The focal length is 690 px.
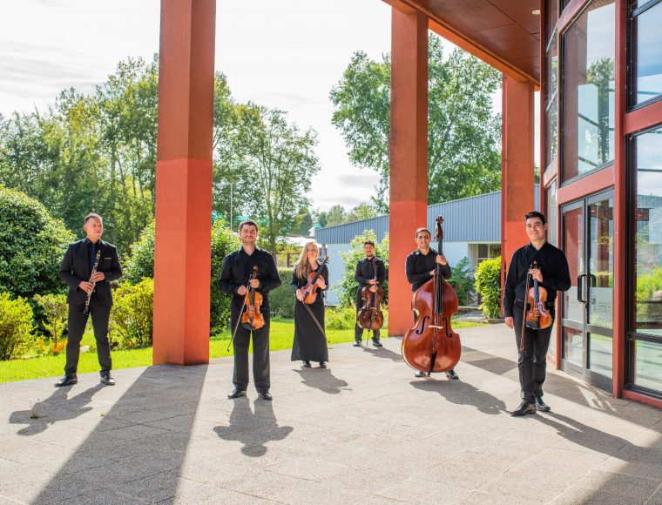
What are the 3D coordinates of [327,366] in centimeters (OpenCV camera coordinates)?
(-5, 149, 905)

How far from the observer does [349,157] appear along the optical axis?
40.3 metres

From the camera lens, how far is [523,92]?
59.4 feet

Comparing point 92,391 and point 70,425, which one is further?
point 92,391

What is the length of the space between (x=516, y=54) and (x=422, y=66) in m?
3.98

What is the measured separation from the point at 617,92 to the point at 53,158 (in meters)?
31.2

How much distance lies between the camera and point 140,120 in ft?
120

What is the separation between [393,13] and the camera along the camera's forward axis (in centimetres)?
1330

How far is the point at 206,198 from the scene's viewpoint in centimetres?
899

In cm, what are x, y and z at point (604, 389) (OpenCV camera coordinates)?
(297, 149, 750)

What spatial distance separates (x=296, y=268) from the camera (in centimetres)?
891

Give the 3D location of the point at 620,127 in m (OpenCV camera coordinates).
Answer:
(2.92, -1.26, 6.97)

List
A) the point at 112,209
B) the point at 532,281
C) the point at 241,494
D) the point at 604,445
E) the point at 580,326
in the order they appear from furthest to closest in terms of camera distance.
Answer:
the point at 112,209
the point at 580,326
the point at 532,281
the point at 604,445
the point at 241,494

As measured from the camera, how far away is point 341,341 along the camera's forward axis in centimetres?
1244

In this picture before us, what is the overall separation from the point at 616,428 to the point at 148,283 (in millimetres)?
7283

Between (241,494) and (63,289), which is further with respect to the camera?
(63,289)

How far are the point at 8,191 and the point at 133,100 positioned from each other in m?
25.4

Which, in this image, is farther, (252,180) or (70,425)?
(252,180)

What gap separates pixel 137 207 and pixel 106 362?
3025 centimetres

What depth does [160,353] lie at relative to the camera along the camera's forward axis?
892 cm

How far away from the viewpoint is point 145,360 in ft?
30.3

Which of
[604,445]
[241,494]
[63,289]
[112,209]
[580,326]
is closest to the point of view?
[241,494]

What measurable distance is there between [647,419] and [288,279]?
2121 cm
